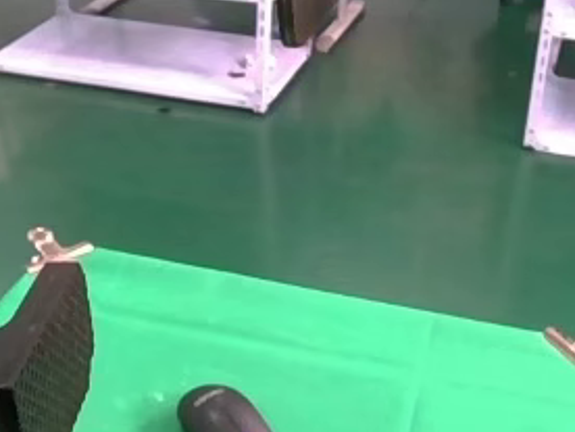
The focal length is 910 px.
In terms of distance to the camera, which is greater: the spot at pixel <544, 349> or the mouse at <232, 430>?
It would be the spot at pixel <544, 349>.
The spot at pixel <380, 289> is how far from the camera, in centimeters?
Around 195.9 cm.
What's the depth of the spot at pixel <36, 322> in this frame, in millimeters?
Maybe 136 mm.
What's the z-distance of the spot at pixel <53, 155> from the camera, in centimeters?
The spot at pixel <53, 155> sits about 240.8 cm away.
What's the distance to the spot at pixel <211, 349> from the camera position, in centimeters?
It's 88.4 cm away.
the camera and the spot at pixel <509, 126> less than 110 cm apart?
No.
